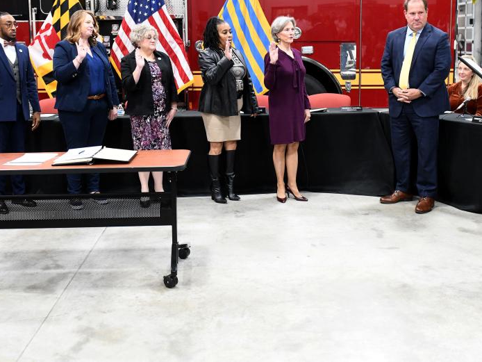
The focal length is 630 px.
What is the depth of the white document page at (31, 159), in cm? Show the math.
Edge pixels: (4, 164), (58, 154)
True span ≈ 37.9 cm
Span in the image = √((58 − 4)² + (164 − 154)²) = 55 px
Distance from the camera = focal length × true span ÷ span in the image = 630 × 37.9 ÷ 55 = 434.1 cm
